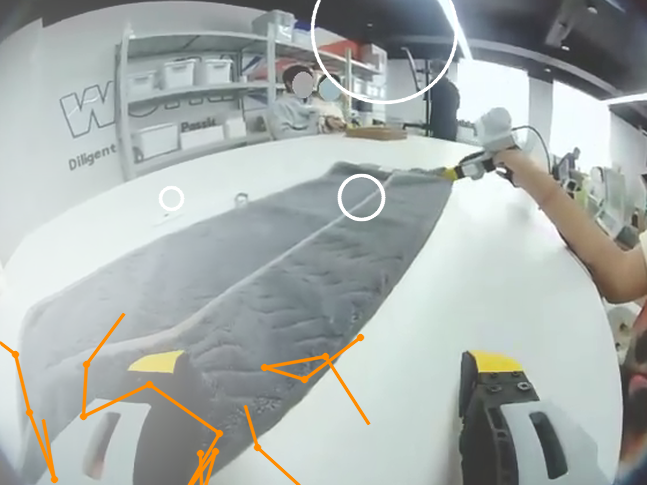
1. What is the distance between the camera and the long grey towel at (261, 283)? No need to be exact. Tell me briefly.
That's 175 millimetres.
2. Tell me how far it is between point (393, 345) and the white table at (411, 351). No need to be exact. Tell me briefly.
approx 12 millimetres
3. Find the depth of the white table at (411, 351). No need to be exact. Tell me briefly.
Maybe 132 millimetres.
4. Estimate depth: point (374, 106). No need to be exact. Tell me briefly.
I'd estimate 4121 millimetres.
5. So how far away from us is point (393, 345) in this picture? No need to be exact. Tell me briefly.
Looks like 138 millimetres.
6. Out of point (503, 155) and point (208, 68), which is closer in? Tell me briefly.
Should be point (503, 155).
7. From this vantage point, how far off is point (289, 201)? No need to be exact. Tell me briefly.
Estimated at 337 millimetres.
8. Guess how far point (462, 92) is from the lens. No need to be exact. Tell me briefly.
Estimated at 4110 millimetres.
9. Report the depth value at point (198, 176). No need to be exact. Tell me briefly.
Approximately 562 millimetres.
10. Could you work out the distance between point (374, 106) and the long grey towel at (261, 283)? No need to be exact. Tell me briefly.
4857 millimetres or so.
